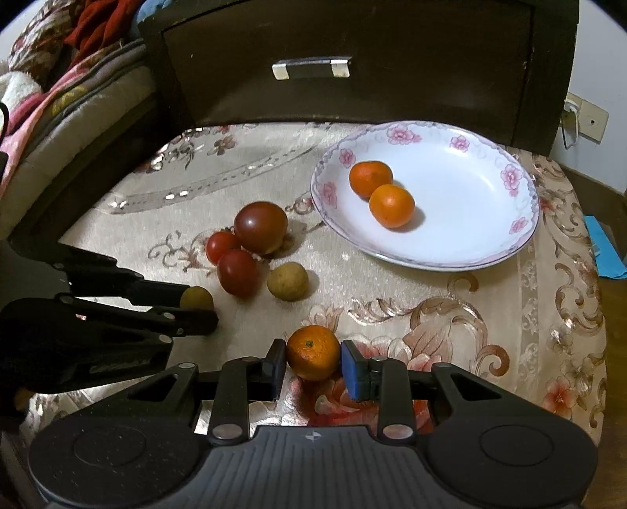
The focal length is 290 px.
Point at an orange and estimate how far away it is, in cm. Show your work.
Location: (312, 352)
Endpoints: (313, 325), (313, 382)
Span in pixels = 382 − 325 = 57 px
Real span ≈ 2.8 cm
Distance from the camera = focal length × real span ÷ span in pixels = 290 × 2.8 ÷ 57 = 14.2 cm
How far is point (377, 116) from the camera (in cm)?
29.1
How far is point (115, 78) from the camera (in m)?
0.288
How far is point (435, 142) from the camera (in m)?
0.248
